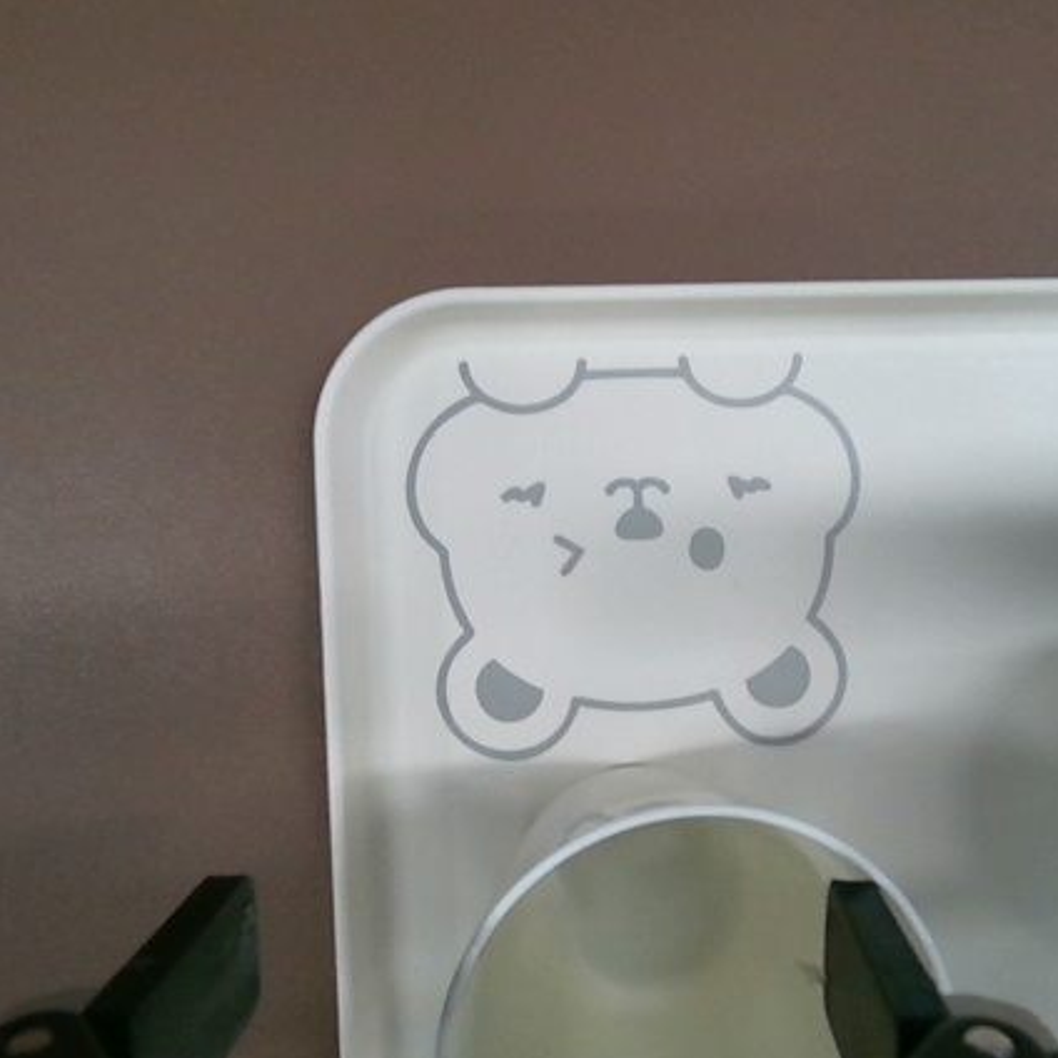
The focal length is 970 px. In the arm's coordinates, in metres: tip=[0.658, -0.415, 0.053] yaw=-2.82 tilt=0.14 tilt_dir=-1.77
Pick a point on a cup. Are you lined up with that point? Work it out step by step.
Cup: at (645, 1019)
Going straight down, the gripper lands at: (540, 870)
Error right in the image ≈ 0.022 m
Error up in the image ≈ -0.037 m
Image right, in the arm's axes = (cos(yaw), sin(yaw)) = (cos(-2.82), sin(-2.82)) = (-0.949, -0.316)
Image up, in the arm's axes = (-sin(yaw), cos(yaw)) = (0.316, -0.949)
Move = error right · image right + error up · image up = 0.022 · (-0.949, -0.316) + (-0.037) · (0.316, -0.949) = (-0.033, 0.028) m
New position = tip + move = (0.658, -0.415) + (-0.033, 0.028) = (0.625, -0.387) m
Length of the move = √((-0.033)² + 0.028²) = 0.043 m
Lined up (within 0.02 m)? 0.043 ≥ 0.02, so no
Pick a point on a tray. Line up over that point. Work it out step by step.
Tray: at (547, 360)
Going straight down, the gripper lands at: (540, 870)
Error right in the image ≈ 0.003 m
Error up in the image ≈ 0.112 m
Image right, in the arm's axes = (cos(yaw), sin(yaw)) = (cos(-2.82), sin(-2.82)) = (-0.949, -0.316)
Image up, in the arm's axes = (-sin(yaw), cos(yaw)) = (0.316, -0.949)
Move = error right · image right + error up · image up = 0.003 · (-0.949, -0.316) + 0.112 · (0.316, -0.949) = (0.033, -0.107) m
New position = tip + move = (0.658, -0.415) + (0.033, -0.107) = (0.691, -0.522) m
Length of the move = √(0.033² + (-0.107)²) = 0.112 m
Lined up already (within 0.02 m)? 0.112 ≥ 0.02, so no
